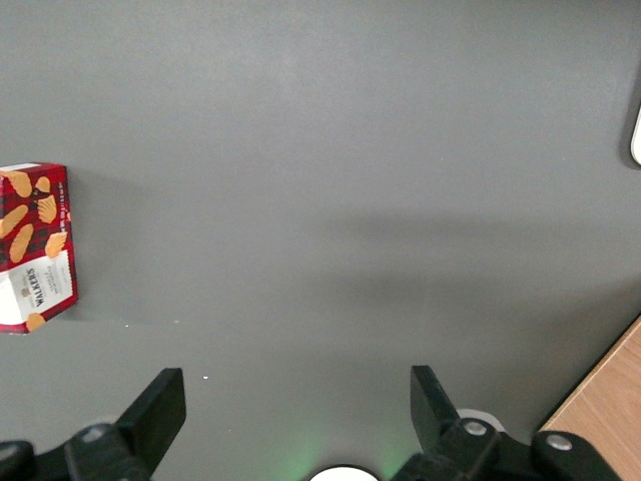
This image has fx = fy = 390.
In the comparison between the surface at (401, 110) and the surface at (134, 304), the closer to the camera is the surface at (401, 110).
A string stretched from the surface at (372, 263) to the surface at (189, 340) would measure 31.2 centimeters.
From the camera's viewpoint, the farther of the surface at (145, 310) and the surface at (563, 137) is the surface at (145, 310).
